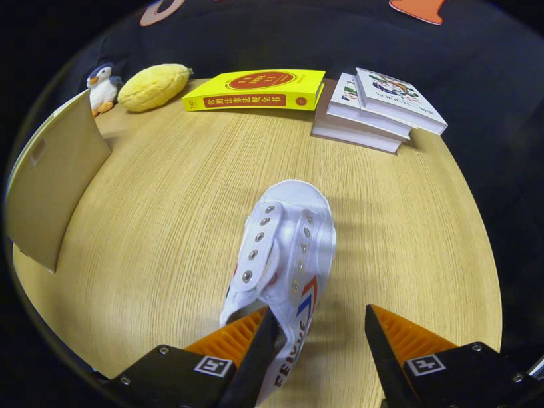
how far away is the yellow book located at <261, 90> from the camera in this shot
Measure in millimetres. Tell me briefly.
In camera coordinates, the yellow book located at <261, 90> has a depth of 321 mm.
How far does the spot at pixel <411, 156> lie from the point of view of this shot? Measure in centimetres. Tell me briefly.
The spot at pixel <411, 156> appears at a camera distance of 32.6 cm.
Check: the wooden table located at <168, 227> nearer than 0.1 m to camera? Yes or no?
No.
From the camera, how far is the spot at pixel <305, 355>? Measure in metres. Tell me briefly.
The spot at pixel <305, 355> lies at roughly 0.140 m from the camera.
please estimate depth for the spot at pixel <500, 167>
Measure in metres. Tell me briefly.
In camera coordinates, the spot at pixel <500, 167> has a depth of 0.438 m.
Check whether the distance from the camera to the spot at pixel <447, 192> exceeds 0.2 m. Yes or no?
Yes.
